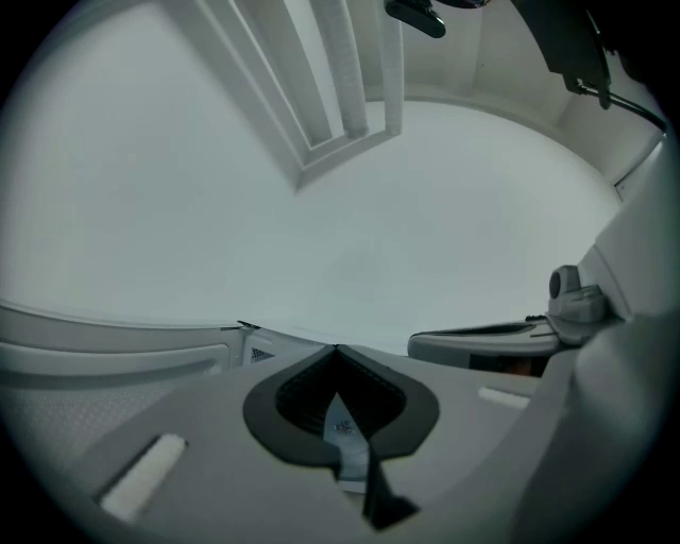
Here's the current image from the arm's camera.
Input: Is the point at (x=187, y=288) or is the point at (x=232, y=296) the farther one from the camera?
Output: The point at (x=232, y=296).
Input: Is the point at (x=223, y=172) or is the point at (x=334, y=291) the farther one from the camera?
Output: The point at (x=334, y=291).
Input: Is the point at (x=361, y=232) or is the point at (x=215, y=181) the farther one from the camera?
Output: The point at (x=361, y=232).
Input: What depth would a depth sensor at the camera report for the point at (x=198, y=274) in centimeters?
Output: Roughly 32.2 cm.
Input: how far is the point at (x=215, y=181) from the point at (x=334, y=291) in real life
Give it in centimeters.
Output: Roughly 50.5 cm.
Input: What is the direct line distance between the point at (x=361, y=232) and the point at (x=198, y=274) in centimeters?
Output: Roughly 54.6 cm.
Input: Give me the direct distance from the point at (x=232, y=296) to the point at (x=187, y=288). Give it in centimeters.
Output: Roughly 14.3 cm.
